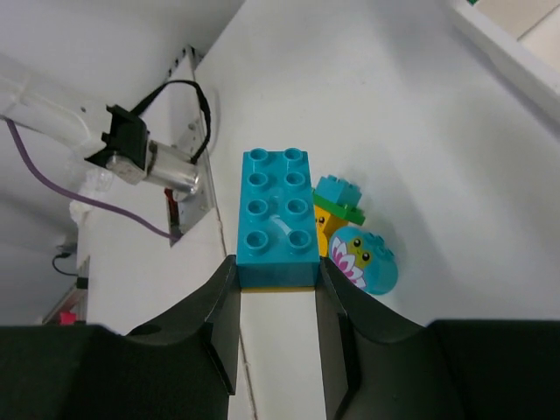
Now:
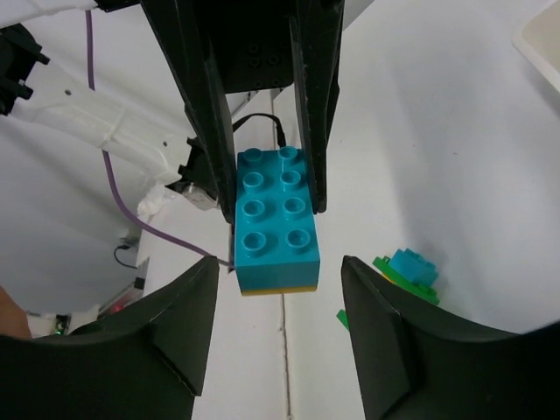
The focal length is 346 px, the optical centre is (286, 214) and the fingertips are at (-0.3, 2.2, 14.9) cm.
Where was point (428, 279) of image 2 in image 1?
[352, 199]
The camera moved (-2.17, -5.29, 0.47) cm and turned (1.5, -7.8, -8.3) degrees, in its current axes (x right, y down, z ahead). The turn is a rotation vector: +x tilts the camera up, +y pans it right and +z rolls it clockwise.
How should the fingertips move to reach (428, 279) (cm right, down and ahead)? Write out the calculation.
Match in image 1: (352, 199)
Lens distortion: small
With the camera's turn undone = (352, 199) rotated by (-1.5, 7.8, 8.3) degrees = (403, 221)
Disparity in y = 221 - 279 = -58 px
Pixels from centre = 221 - 214 = 7 px
Depth = (focal length * move down - pixels from centre * move ahead) / disparity = (346 * (-5.29) - 7 * 0.47) / (-58) = (-1830.34 - 3.29) / (-58) = -1833.63 / (-58) = 31.6 cm
Right of the camera = (x - centre x) * depth / focal length = (428 - 286) * 31.6 / 346 = 13.0 cm
Down from the camera = (y - centre y) * depth / focal length = (279 - 214) * 31.6 / 346 = 5.9 cm
From the fingertips = (right, down, depth) - fingertips = (13.0, 5.9, 31.6) - (-0.3, 2.2, 14.9) = (13.3, 3.7, 16.7) cm
Between the fingers? no
